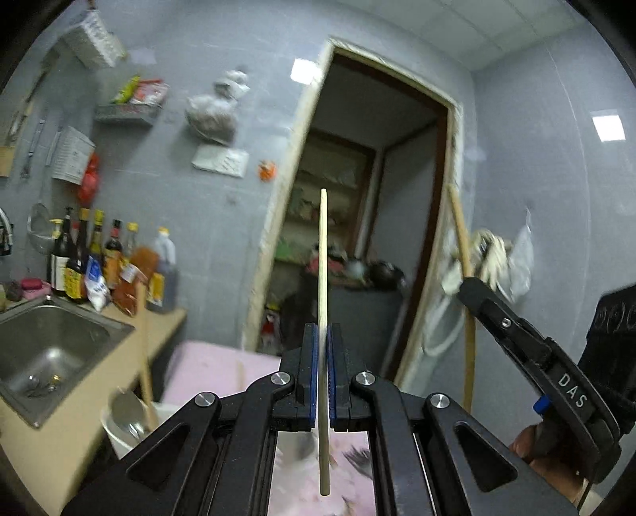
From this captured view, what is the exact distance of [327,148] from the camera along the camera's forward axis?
2066mm

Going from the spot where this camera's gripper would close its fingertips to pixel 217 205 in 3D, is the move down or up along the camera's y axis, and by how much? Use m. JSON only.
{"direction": "up", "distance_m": 0.232}

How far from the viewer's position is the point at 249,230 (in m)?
0.736

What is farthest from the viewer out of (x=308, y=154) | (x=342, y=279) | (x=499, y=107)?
(x=308, y=154)

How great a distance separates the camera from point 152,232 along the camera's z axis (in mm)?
647

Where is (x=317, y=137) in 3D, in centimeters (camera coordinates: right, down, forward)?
(-2.2, -119.5, 200.0)

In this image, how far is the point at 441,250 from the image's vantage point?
37.91 inches

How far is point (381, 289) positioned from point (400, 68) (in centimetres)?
117.7

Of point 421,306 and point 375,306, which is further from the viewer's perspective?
point 375,306

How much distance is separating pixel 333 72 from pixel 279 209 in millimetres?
1224

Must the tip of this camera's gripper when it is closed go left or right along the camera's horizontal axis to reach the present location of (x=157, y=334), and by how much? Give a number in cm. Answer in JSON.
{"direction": "left", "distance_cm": 40.2}

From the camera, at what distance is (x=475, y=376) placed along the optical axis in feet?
2.450

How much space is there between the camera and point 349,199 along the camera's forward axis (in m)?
2.198

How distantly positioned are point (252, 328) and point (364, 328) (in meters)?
0.704

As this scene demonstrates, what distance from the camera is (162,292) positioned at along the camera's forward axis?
0.589 meters

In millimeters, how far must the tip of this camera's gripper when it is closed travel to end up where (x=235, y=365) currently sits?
417

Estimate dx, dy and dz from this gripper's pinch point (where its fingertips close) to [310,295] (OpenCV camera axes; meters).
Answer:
(-0.055, 0.128, 1.338)

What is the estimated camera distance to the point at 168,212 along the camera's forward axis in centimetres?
65.5

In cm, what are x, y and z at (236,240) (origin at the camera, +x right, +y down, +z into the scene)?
(-25.7, -8.6, 72.8)

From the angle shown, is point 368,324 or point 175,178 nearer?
point 175,178

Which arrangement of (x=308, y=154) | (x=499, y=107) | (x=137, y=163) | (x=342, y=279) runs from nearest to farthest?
1. (x=137, y=163)
2. (x=499, y=107)
3. (x=342, y=279)
4. (x=308, y=154)

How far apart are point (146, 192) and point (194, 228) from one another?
226mm

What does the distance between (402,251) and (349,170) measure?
1.039 metres

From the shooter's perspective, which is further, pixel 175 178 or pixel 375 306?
pixel 375 306

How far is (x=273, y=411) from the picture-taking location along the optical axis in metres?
0.066

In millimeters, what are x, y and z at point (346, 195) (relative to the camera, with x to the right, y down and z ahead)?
(249, -669, 2185)

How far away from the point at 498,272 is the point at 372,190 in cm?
156.9
